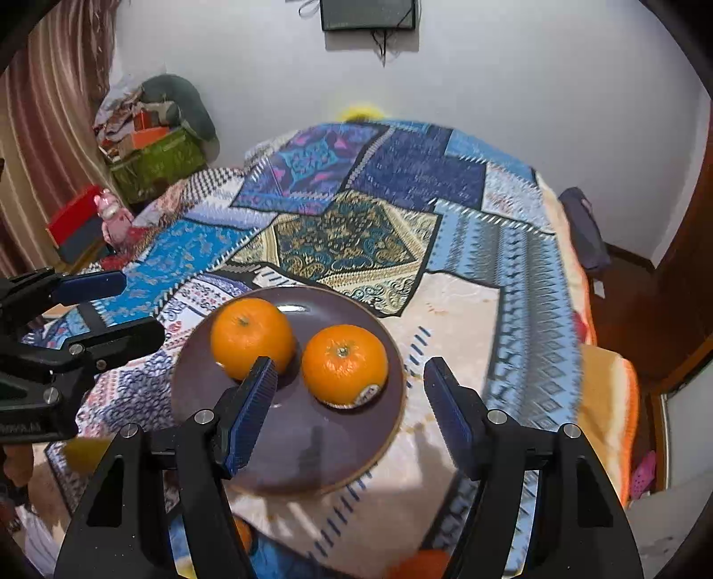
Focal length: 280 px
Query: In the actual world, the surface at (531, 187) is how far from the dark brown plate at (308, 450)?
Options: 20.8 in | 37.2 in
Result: 20.8 in
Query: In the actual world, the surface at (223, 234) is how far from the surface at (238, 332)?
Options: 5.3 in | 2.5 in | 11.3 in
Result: 11.3 in
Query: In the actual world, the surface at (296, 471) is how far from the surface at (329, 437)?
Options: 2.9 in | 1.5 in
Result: 1.5 in
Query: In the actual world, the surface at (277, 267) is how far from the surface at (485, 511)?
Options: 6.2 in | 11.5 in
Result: 11.5 in
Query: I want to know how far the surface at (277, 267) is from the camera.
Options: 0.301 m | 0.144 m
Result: 0.301 m
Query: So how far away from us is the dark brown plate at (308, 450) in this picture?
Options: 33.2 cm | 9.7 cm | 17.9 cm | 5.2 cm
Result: 17.9 cm
